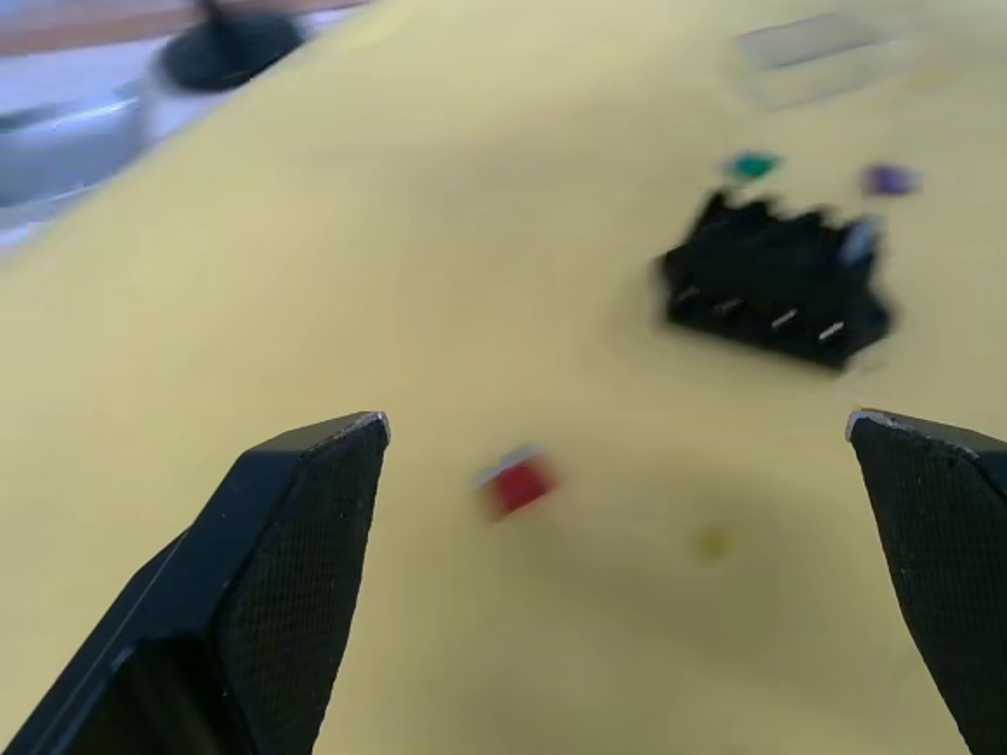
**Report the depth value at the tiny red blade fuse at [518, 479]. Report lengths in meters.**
0.20 m

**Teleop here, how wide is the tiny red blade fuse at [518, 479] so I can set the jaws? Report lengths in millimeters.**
19 mm

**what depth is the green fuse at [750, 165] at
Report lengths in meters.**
0.29 m

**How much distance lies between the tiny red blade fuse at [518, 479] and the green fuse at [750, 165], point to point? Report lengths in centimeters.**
18 cm

